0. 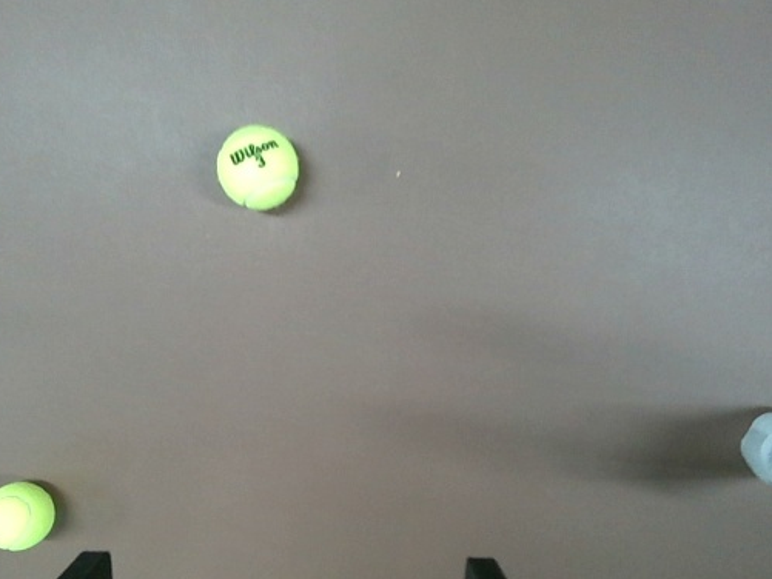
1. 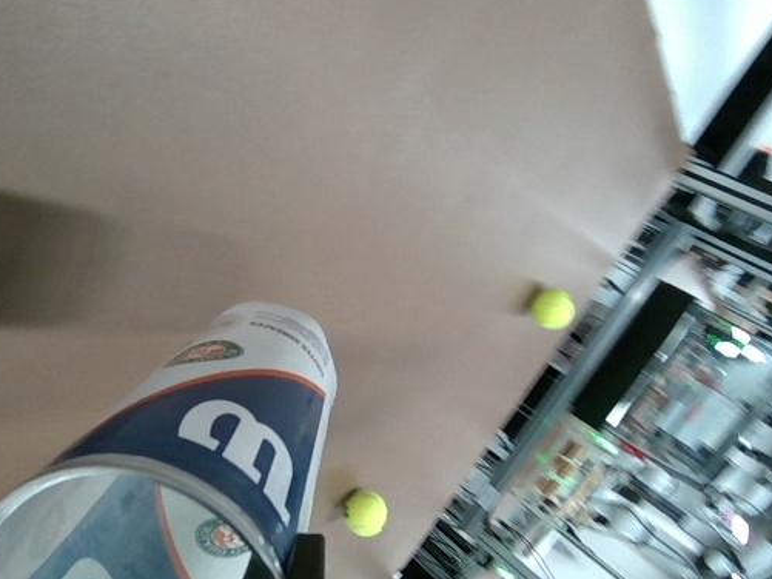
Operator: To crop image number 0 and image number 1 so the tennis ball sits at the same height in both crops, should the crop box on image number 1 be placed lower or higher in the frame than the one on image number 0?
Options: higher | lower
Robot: lower
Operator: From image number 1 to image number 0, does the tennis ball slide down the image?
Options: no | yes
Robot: no
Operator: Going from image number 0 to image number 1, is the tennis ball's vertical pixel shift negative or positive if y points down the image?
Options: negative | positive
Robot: positive
